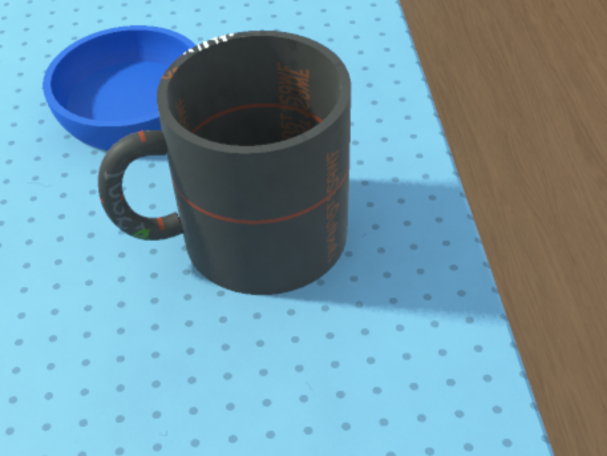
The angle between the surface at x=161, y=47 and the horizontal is 77°.
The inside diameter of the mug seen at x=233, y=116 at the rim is 6.7cm.
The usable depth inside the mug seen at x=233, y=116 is 7.5cm.
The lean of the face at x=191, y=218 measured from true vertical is 1°.
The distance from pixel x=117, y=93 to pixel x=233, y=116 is 10.4cm.
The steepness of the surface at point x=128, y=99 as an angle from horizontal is 0°.
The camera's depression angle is 47°.
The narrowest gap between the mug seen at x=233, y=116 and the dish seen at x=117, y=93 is 4.0cm.
